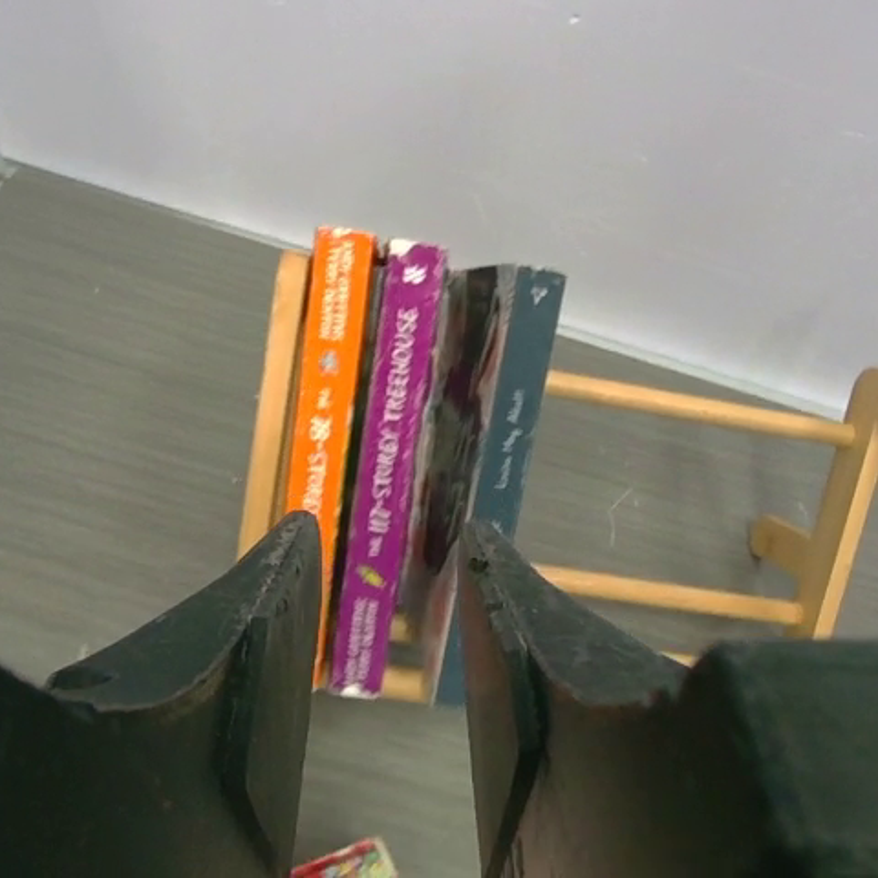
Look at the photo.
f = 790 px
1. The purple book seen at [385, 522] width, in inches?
About 1.0 in.
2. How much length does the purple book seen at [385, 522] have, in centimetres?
About 19.4 cm.
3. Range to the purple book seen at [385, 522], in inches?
About 13.1 in.
